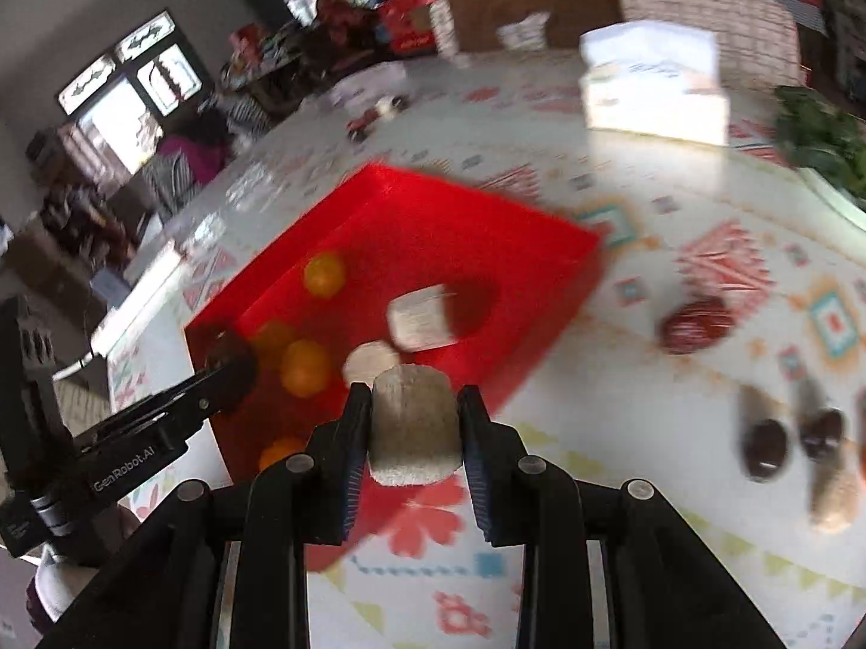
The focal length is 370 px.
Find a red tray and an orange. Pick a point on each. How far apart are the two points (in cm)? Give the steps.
Red tray: pixel (404, 230), depth ≈ 29.0 cm
Orange: pixel (304, 368), depth ≈ 20.2 cm
Difference across the image ≈ 11.0 cm
Depth difference = 29.0 - 20.2 = 8.8 cm
Total distance = sqrt(difference across the image^2 + depth difference^2) = sqrt(11.0^2 + 8.8^2) = 14.1 cm
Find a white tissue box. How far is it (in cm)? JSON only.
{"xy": [659, 99], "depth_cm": 22.3}
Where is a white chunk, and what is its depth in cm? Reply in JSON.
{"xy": [414, 438], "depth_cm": 10.0}
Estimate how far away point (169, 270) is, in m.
0.461
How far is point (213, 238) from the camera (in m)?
0.466
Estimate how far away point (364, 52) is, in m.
2.886
